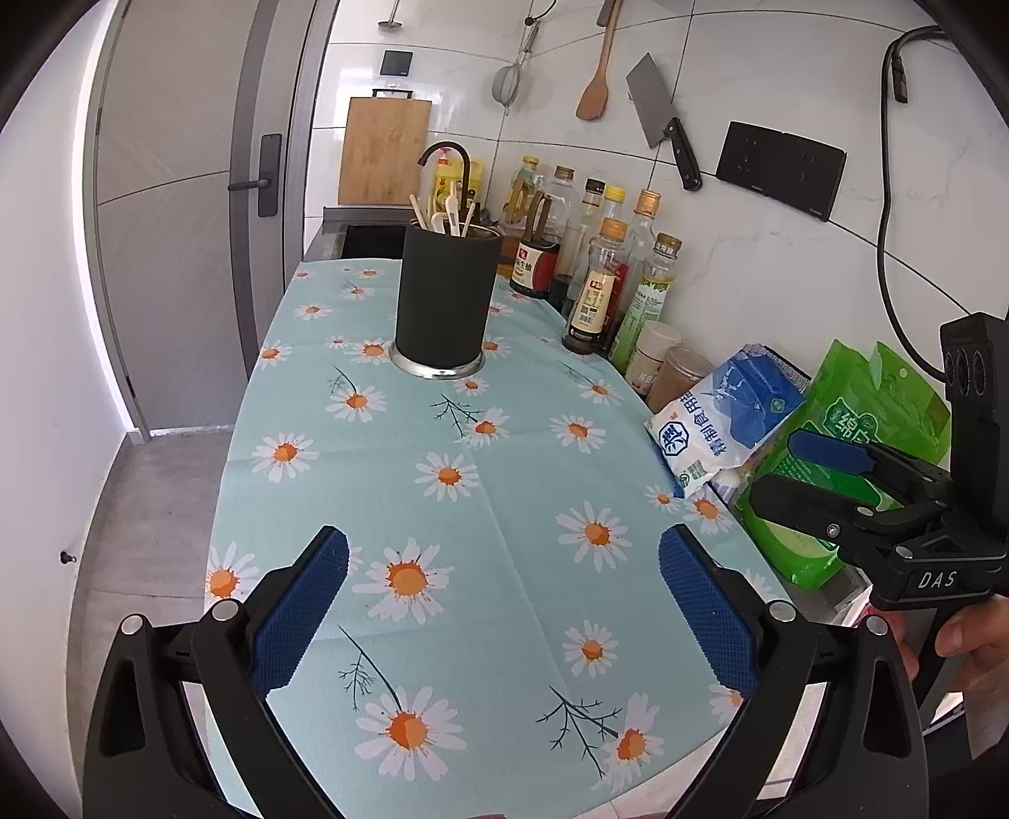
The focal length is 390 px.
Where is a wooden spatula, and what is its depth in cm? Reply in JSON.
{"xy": [594, 99], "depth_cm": 55.3}
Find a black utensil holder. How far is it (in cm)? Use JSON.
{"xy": [443, 301], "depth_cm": 38.8}
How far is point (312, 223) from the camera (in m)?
1.02
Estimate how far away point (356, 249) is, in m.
1.04
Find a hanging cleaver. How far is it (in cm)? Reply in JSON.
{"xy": [662, 119], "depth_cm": 41.7}
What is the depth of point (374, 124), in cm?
86.1
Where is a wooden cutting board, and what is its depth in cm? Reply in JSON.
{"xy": [383, 152], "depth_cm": 92.9}
